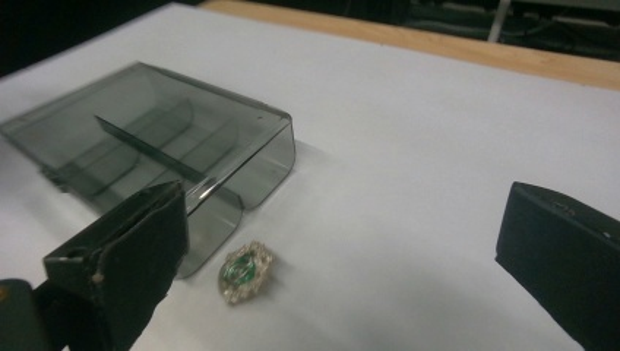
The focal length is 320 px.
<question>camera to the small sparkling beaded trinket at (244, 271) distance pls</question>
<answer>The small sparkling beaded trinket at (244, 271) sits about 184 millimeters away.</answer>
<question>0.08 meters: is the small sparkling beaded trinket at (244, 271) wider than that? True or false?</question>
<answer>false</answer>
